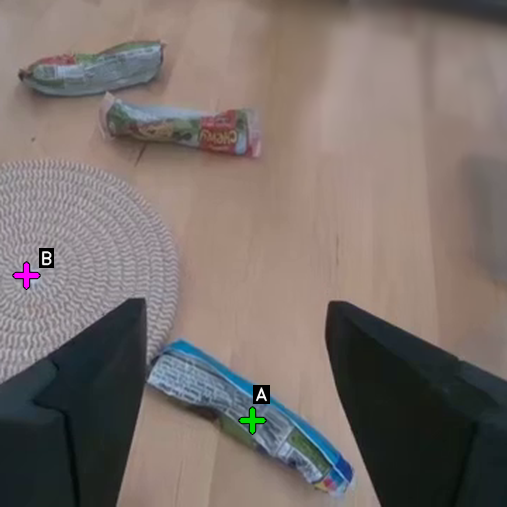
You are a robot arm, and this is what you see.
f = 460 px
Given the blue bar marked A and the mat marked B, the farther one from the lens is the mat.
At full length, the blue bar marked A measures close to 12.4 cm.
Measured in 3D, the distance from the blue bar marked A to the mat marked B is 17.2 cm.
